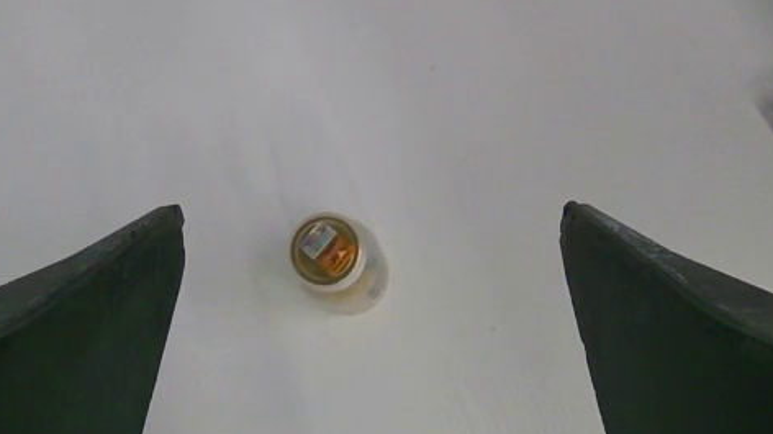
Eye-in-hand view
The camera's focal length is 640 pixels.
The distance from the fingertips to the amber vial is 0.181 m.
